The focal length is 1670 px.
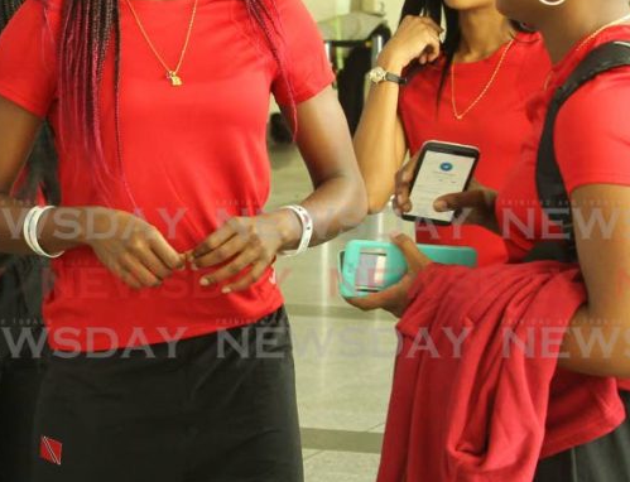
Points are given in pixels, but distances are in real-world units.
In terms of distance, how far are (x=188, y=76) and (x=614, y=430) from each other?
0.79 metres

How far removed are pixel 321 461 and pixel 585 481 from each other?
3257 millimetres

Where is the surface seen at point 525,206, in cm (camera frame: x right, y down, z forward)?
(26, -4, 208)

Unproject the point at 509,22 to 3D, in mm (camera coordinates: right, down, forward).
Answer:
(388, -437, 3305)

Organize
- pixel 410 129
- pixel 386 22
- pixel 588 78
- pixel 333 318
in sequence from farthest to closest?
pixel 386 22 > pixel 333 318 > pixel 410 129 > pixel 588 78

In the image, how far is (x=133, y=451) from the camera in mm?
2395

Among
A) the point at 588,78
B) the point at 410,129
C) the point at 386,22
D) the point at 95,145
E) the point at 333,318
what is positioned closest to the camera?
the point at 588,78

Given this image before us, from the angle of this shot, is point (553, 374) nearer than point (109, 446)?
Yes

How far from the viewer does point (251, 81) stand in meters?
2.41

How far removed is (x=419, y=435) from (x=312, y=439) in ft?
11.4

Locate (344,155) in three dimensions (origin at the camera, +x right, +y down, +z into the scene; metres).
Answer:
(0.05, -0.13, 2.61)

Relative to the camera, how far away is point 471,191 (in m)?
2.46

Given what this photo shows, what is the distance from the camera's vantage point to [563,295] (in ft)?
6.39

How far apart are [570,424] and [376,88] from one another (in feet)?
4.82

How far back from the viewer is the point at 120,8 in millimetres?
2425

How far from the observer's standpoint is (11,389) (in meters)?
3.15

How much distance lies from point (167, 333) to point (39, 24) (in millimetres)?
486

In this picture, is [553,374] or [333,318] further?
[333,318]

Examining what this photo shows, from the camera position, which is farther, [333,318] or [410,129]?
[333,318]

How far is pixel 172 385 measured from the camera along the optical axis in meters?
2.39

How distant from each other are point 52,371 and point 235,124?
0.45 metres

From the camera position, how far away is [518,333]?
1954 millimetres

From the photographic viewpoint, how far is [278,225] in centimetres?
238
